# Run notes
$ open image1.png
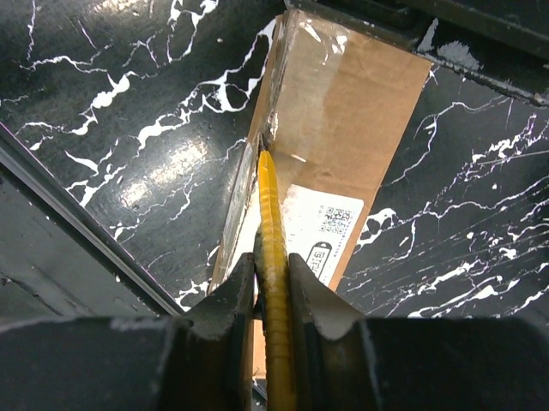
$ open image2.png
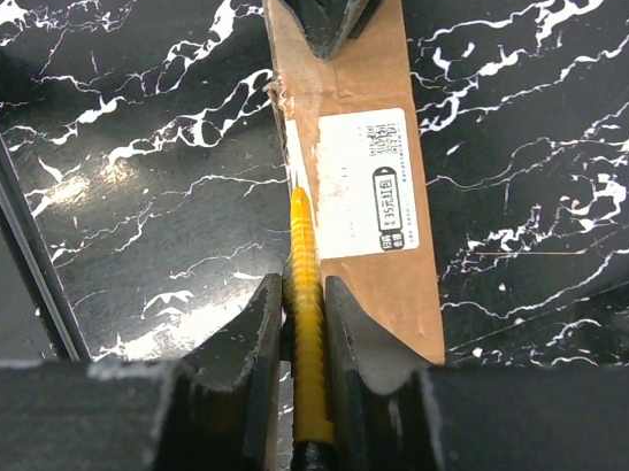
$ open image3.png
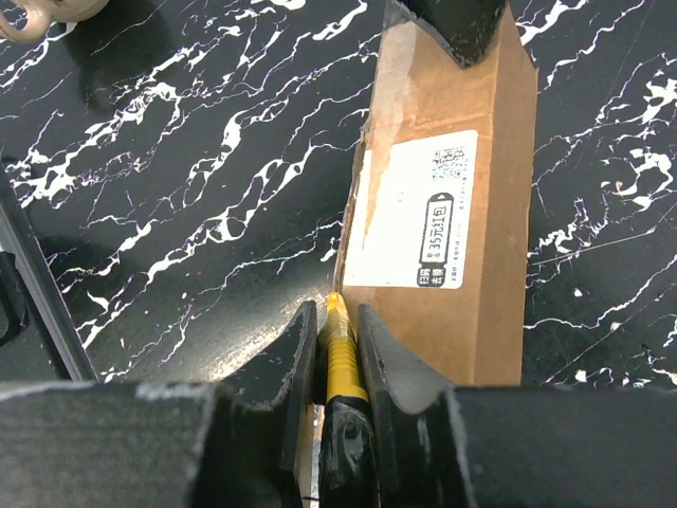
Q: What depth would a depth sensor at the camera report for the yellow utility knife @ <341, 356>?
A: About 113 mm.
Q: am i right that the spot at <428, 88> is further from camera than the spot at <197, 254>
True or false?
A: False
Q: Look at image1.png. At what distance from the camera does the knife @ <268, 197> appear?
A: The knife @ <268, 197> sits about 146 mm away.
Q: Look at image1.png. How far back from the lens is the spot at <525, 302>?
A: The spot at <525, 302> sits about 359 mm away.
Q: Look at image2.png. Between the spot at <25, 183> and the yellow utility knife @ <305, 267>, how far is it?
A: 266 mm or so.
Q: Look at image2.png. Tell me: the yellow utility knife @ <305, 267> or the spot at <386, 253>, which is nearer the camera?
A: The closer one is the yellow utility knife @ <305, 267>.
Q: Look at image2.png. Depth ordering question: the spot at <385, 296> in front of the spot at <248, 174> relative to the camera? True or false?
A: True
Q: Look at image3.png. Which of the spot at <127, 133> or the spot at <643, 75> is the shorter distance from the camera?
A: The spot at <643, 75>, by the look of it.
